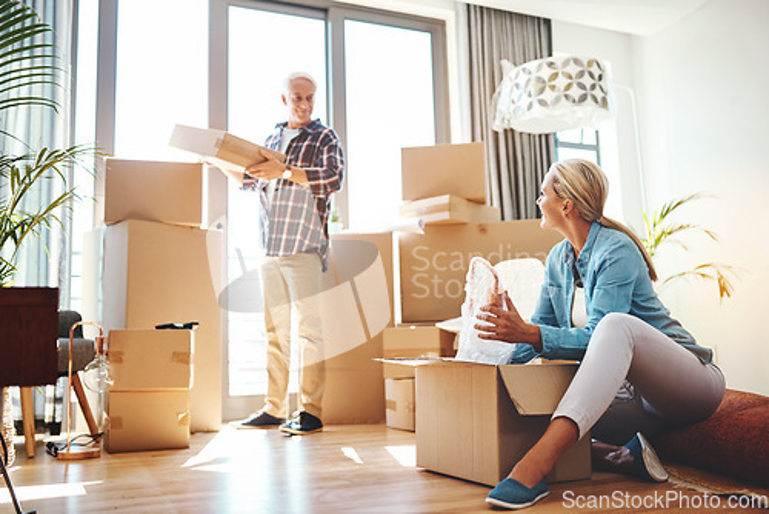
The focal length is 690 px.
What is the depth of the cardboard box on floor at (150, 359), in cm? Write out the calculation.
Edges: (107, 359), (194, 359)
Physical size ~ 29.5 cm
Size in pixels = 194 - 107 = 87 px
Depth = focal length * physical size / size in pixels = 690 * 29.5 / 87 = 234.0 cm
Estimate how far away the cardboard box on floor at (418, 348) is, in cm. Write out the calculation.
Edges: (382, 351), (454, 351)
Physical size ~ 29.9 cm
Size in pixels = 454 - 382 = 72 px
Depth = focal length * physical size / size in pixels = 690 * 29.9 / 72 = 286.5 cm
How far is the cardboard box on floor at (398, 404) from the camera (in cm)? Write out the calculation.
Edges: (400, 378), (400, 430)
Physical size ~ 21.2 cm
Size in pixels = 430 - 378 = 52 px
Depth = focal length * physical size / size in pixels = 690 * 21.2 / 52 = 281.3 cm
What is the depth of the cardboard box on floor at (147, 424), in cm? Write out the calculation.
Edges: (106, 421), (190, 421)
Physical size ~ 28.7 cm
Size in pixels = 190 - 106 = 84 px
Depth = focal length * physical size / size in pixels = 690 * 28.7 / 84 = 235.8 cm
